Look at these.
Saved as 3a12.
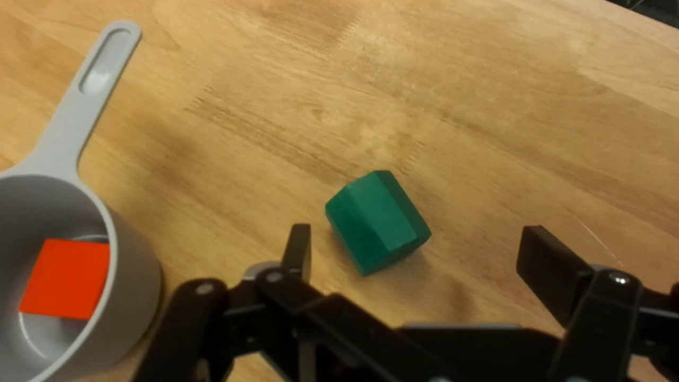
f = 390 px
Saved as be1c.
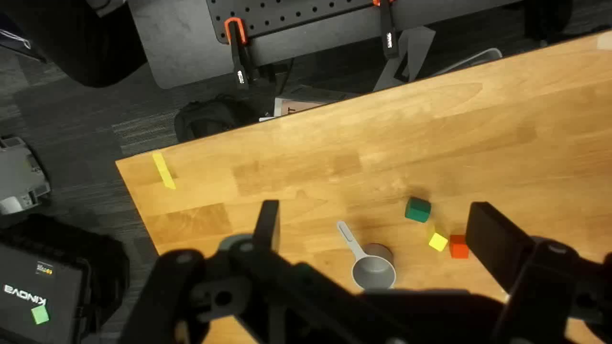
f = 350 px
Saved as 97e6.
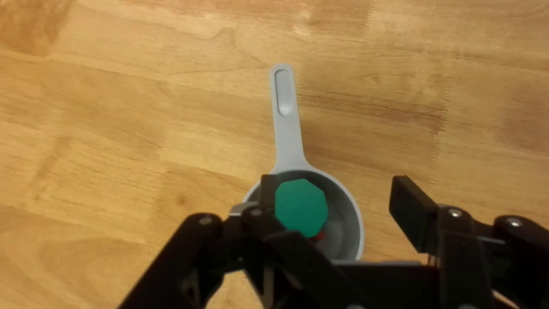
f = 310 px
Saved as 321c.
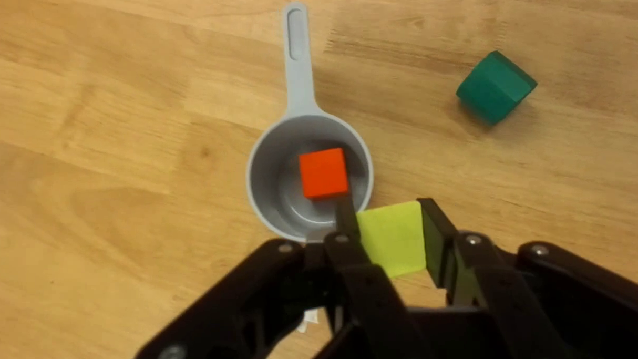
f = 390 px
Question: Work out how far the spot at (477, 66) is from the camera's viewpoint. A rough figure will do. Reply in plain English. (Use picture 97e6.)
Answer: Looking through the camera, the spot at (477, 66) is about 11 in away.

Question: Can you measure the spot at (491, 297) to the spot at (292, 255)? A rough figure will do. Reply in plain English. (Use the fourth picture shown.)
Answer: The direct distance between the spot at (491, 297) and the spot at (292, 255) works out to 2 in.

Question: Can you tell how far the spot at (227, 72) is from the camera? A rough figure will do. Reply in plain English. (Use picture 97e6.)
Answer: Relative to the camera, the spot at (227, 72) sits at a depth of 12 in.

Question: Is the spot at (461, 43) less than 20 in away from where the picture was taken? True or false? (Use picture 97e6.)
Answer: true

